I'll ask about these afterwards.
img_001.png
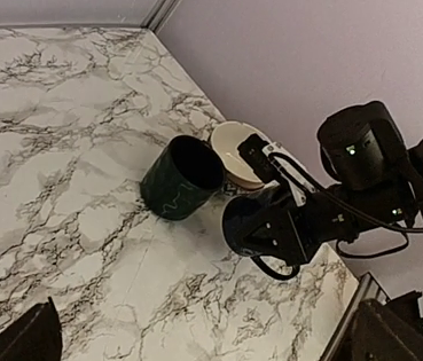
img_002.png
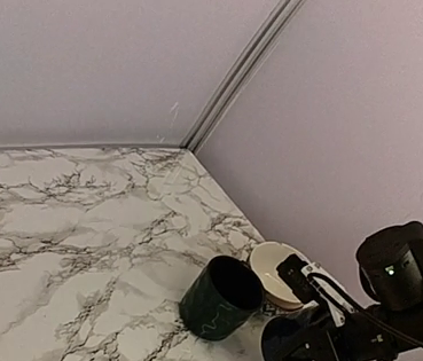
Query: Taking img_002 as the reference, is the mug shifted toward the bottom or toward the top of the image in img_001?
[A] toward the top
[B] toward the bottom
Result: [A] toward the top
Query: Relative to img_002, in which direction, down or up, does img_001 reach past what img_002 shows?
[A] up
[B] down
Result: [B] down
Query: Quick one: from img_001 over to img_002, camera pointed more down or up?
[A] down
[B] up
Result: [B] up
